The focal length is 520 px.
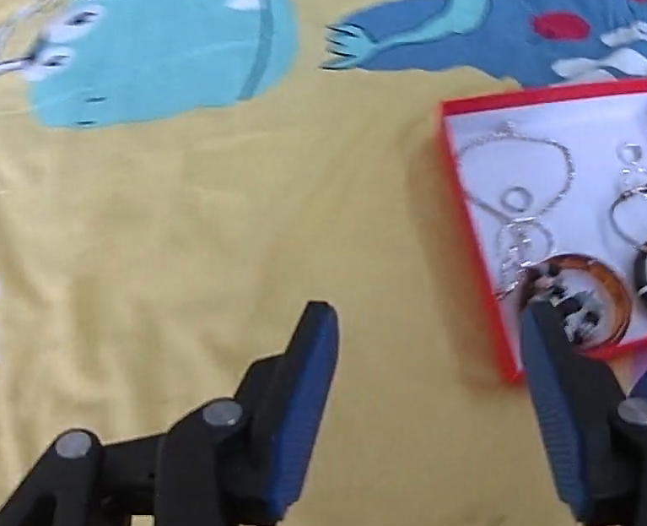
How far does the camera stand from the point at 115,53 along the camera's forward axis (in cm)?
52.3

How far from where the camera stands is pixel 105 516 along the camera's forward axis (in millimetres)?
73

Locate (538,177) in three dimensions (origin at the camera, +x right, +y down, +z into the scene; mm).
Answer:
(159, -62, 358)

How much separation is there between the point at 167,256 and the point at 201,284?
38mm

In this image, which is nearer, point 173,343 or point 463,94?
point 173,343

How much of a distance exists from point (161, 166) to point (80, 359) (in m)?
0.171

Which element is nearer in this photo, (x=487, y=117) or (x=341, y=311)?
(x=341, y=311)

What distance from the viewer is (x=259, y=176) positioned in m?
0.397

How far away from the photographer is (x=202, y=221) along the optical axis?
38.4 centimetres

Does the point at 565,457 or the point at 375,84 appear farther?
the point at 375,84

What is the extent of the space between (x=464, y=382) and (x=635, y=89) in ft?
0.914

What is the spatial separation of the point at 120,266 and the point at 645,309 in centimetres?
37.5

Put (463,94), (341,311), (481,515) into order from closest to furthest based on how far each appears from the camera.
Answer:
(481,515)
(341,311)
(463,94)

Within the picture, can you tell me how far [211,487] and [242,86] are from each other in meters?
0.435

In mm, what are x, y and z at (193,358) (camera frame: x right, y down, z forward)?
(-87, 64, 333)

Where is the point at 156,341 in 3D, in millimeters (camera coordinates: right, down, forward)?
(-116, 56, 342)

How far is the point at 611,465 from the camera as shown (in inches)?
2.72

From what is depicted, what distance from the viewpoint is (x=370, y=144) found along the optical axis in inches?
15.55

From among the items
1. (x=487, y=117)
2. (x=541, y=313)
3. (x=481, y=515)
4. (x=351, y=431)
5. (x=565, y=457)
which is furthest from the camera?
(x=487, y=117)

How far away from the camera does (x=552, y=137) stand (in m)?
0.372

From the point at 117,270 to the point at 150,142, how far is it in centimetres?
12.6

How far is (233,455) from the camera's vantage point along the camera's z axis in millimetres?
84

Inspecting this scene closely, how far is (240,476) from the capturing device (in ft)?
0.261
